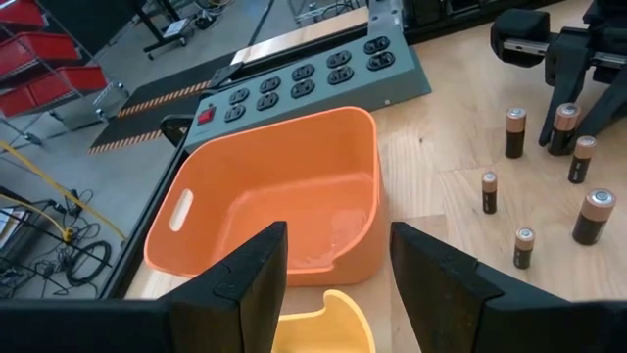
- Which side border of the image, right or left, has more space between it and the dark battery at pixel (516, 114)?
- Left
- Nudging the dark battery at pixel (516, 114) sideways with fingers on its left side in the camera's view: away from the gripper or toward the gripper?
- Away from the gripper
